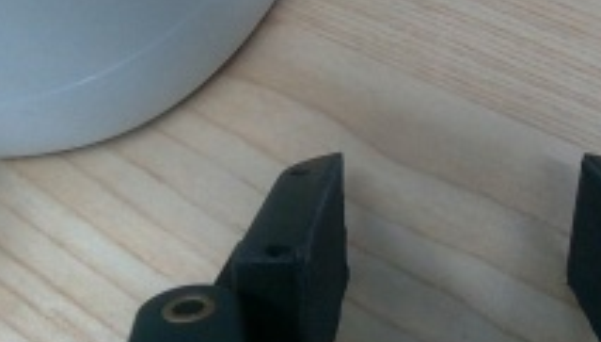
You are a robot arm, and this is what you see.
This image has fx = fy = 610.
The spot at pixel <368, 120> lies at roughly 12.7 centimetres from the camera.
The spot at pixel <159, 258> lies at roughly 11.9 centimetres from the camera.
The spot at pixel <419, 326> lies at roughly 10.6 centimetres from the camera.
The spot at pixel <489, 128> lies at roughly 12.2 centimetres from the camera.
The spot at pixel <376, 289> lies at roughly 11.0 centimetres from the camera.
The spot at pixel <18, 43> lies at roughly 9.9 centimetres from the camera.
